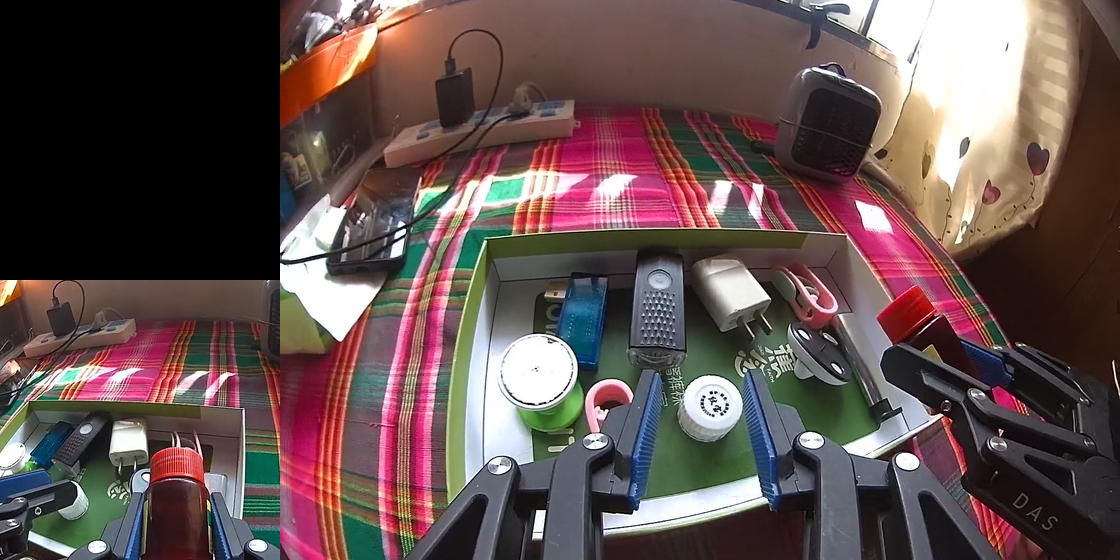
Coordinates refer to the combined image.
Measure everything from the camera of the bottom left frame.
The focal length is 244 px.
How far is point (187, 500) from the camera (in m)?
0.100
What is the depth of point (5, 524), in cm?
8.8
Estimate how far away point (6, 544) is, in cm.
8.1
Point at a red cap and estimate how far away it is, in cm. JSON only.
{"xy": [177, 465], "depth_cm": 11.3}
